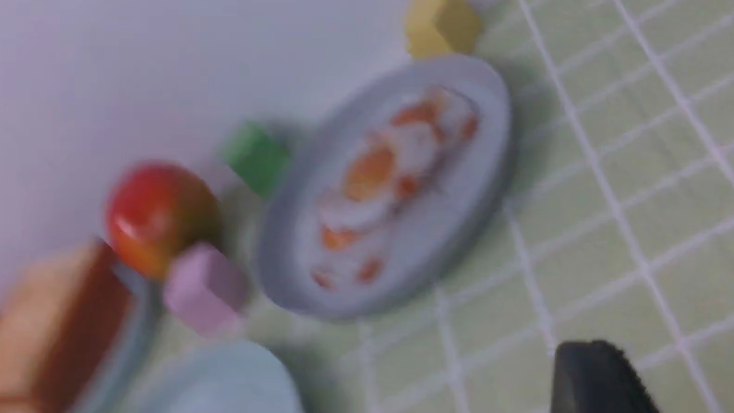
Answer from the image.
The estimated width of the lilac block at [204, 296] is 5.8 centimetres.
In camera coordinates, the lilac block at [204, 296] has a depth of 51.6 centimetres.
